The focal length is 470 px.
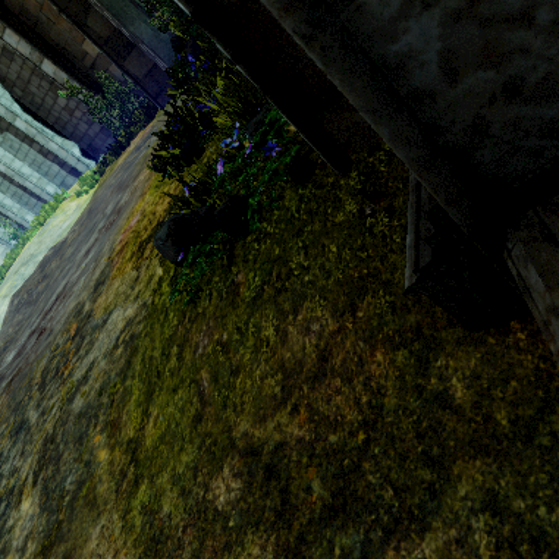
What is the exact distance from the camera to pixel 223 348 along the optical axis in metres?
2.31

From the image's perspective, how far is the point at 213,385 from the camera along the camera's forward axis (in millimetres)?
2266

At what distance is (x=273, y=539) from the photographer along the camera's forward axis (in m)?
1.63

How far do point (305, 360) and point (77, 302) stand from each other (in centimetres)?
439

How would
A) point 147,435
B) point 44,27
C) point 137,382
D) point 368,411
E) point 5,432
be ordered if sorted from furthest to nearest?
point 44,27 → point 5,432 → point 137,382 → point 147,435 → point 368,411

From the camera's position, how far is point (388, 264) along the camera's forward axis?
1.77m

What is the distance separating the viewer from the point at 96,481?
272 cm

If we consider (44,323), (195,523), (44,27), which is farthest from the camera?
(44,27)

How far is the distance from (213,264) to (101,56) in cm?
1403

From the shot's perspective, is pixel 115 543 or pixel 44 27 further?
pixel 44 27

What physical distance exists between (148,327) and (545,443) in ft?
7.85

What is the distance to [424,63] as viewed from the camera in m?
0.68

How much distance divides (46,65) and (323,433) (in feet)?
53.5

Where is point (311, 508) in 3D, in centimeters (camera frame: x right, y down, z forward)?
(12, 74, 157)

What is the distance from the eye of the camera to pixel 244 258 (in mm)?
2513

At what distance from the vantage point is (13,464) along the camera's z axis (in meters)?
3.92

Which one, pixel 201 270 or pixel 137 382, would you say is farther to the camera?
pixel 137 382

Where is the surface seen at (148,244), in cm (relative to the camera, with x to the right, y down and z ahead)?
(-112, -32, 429)

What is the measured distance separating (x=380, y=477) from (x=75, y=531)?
6.44ft

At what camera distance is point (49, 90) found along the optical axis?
1621 centimetres

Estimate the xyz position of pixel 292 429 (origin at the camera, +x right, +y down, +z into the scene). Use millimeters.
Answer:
(62, 560, 1811)

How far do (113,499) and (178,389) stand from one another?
617 mm

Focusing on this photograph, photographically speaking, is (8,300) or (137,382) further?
(8,300)
